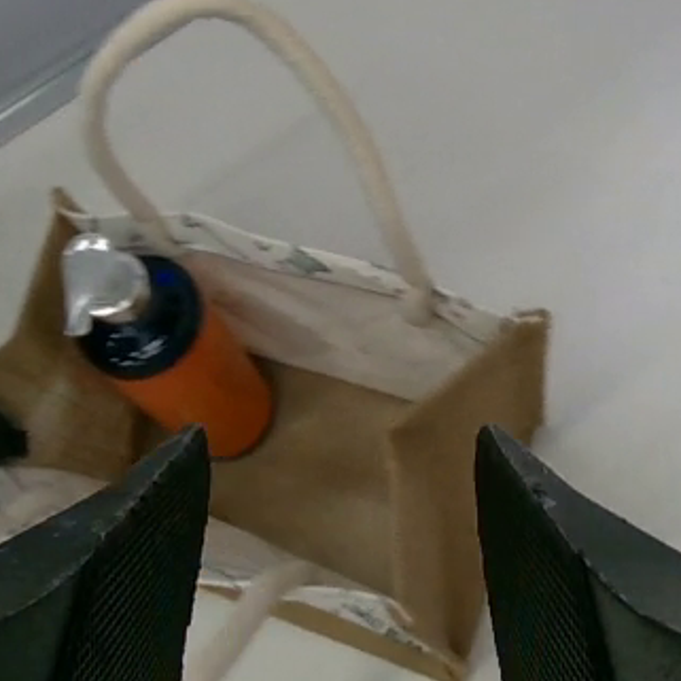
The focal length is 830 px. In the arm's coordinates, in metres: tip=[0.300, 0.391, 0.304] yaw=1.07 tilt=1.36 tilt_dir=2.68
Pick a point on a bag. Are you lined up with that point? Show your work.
Bag: at (387, 372)
Where the gripper would land if lowered vertically: (401, 587)
Offset right in the picture ≈ -0.013 m
Offset up in the picture ≈ 0.126 m
Picture right, in the arm's axes = (cos(yaw), sin(yaw)) = (cos(1.07), sin(1.07)) = (0.480, 0.877)
Picture up, in the arm's axes = (-sin(yaw), cos(yaw)) = (-0.877, 0.480)
Move = offset right · picture right + offset up · picture up = -0.013 · (0.480, 0.877) + 0.126 · (-0.877, 0.480) = (-0.117, 0.049) m
Target = tip + move = (0.300, 0.391) + (-0.117, 0.049) = (0.183, 0.440) m
Length of the move = √((-0.117)² + 0.049²) = 0.127 m
Lined up (within 0.02 m)? 0.127 ≥ 0.02, so no
